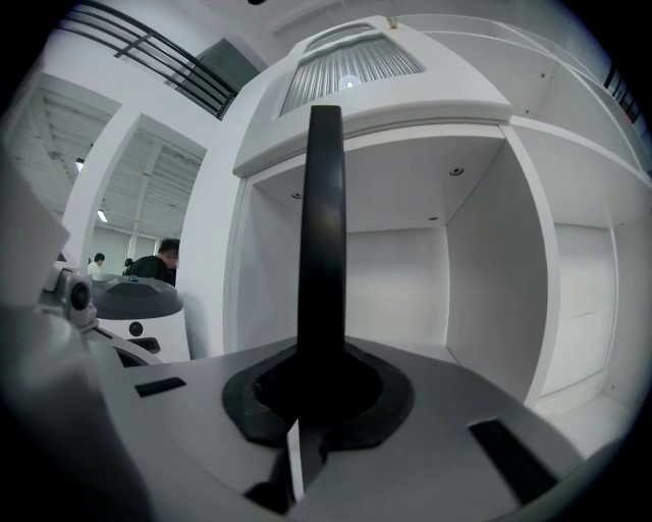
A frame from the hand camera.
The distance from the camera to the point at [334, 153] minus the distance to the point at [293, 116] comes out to -63mm.
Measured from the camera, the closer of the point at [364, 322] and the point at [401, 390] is the point at [401, 390].
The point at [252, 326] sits 160mm from the camera.
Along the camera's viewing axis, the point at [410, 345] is 252mm out.
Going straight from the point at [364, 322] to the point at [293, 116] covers 361mm.
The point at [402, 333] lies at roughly 270mm from the camera.
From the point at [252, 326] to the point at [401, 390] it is 167mm.
